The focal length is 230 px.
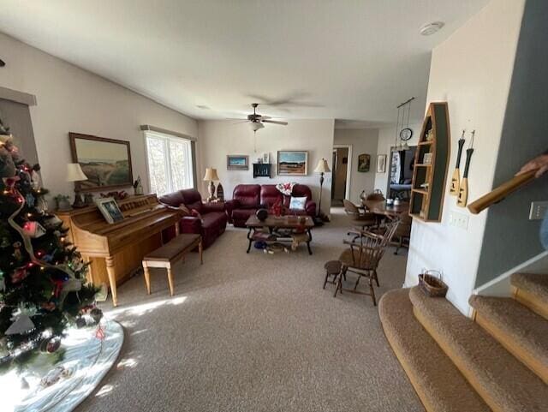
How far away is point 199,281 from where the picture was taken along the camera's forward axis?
9.43 feet

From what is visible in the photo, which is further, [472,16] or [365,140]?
[365,140]

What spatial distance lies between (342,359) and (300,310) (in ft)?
2.10

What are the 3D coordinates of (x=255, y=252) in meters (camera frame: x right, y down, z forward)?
(-0.31, 0.78, 3.82)

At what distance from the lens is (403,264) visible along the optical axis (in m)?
3.40

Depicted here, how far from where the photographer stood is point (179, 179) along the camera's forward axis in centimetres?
537

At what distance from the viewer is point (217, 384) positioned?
155 cm

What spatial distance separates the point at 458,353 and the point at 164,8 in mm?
3030

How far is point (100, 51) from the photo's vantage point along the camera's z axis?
227 centimetres

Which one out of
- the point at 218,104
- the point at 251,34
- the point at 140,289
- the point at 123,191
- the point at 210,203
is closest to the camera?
the point at 251,34

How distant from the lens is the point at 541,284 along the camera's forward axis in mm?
1383

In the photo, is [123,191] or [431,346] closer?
[431,346]

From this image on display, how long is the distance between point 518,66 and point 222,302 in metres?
2.95

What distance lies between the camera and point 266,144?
230 inches

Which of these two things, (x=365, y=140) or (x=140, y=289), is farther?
(x=365, y=140)

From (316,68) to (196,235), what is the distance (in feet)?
8.77

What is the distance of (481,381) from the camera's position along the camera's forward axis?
1.21 meters

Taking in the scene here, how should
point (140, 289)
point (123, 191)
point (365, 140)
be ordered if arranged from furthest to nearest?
1. point (365, 140)
2. point (123, 191)
3. point (140, 289)

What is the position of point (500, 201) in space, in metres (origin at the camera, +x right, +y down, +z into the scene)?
(1.45, -0.03, 1.44)

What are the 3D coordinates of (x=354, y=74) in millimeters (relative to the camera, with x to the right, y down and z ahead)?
(980, -1615, 2756)

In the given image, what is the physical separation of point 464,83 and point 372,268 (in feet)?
5.90

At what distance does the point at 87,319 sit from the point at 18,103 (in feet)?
6.63

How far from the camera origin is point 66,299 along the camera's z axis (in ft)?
5.08
